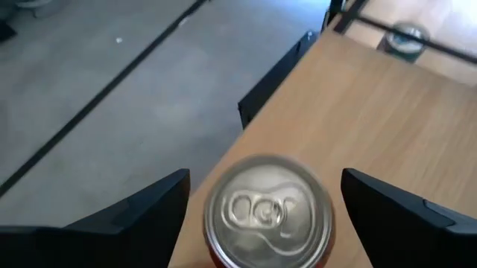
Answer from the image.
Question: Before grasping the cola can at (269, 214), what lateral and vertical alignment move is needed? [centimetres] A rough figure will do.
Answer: Right 0 cm, down 1 cm.

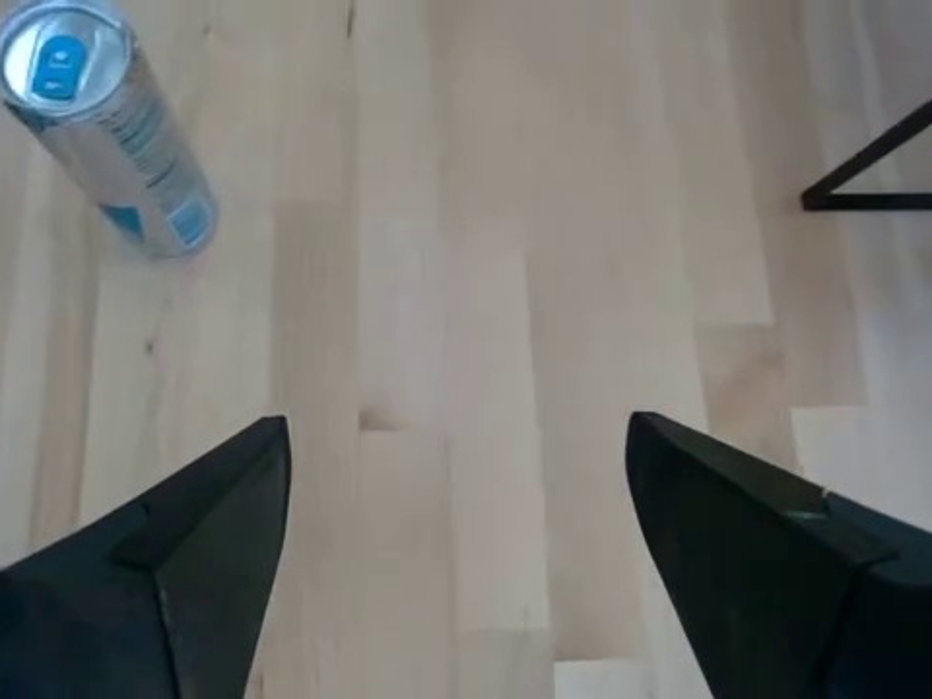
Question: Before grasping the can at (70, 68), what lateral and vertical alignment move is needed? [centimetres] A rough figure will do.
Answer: Left 13 cm, up 7 cm.

